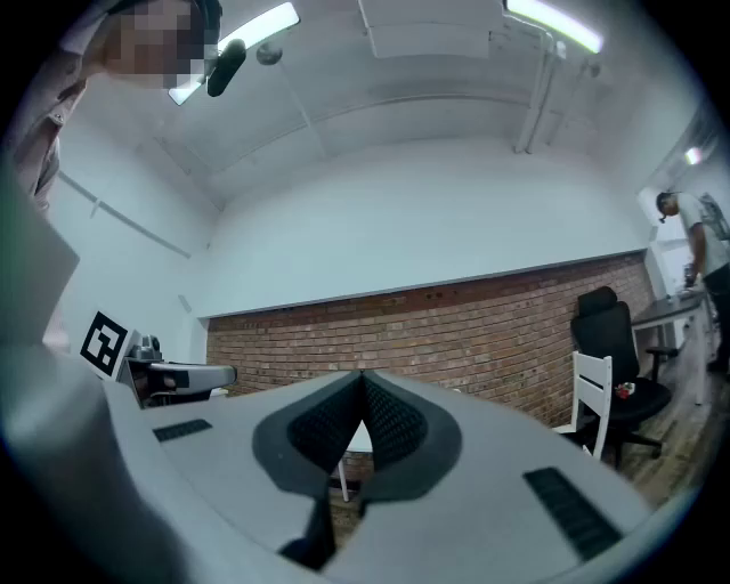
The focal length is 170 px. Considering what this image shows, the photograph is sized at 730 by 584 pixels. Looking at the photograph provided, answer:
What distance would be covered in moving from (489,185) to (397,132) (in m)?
1.13

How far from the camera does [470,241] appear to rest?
1.04 metres

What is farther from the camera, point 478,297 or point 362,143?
point 362,143

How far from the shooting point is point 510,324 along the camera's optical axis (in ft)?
3.09

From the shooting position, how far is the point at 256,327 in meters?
1.38

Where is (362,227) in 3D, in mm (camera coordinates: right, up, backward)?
(-34, 465, -1268)

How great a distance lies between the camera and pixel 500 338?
36.77 inches

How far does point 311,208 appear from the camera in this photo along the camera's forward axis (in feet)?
4.80

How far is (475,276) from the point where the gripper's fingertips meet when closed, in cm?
111.7

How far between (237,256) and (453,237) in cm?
196.8

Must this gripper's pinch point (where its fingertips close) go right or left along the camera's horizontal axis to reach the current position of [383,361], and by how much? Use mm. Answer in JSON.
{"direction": "right", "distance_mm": 118}

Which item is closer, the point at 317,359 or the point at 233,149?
the point at 317,359

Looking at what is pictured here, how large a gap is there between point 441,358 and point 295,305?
1070 millimetres

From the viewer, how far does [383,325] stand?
1145 millimetres

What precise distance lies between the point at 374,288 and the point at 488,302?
2.575 feet

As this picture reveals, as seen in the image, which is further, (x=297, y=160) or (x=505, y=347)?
(x=297, y=160)

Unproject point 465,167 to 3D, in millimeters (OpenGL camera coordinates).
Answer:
(912, 1119, -1261)

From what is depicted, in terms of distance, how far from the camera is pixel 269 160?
62.31 inches

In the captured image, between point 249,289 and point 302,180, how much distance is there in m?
1.27

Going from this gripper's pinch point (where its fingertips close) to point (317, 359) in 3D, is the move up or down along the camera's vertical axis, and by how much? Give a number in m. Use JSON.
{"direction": "down", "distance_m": 0.462}

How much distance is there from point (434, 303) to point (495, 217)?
32.09 inches

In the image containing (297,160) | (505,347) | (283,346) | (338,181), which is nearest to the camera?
(505,347)

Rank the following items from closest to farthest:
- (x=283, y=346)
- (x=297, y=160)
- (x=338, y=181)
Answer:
(x=283, y=346) < (x=338, y=181) < (x=297, y=160)

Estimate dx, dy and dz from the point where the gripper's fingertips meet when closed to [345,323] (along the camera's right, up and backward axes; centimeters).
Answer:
(-14.8, -19.6, -110.4)

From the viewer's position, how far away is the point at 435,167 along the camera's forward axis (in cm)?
132.7

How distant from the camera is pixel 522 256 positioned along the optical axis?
36.39 inches

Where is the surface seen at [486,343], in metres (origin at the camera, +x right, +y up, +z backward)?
(0.767, -0.355, -0.947)
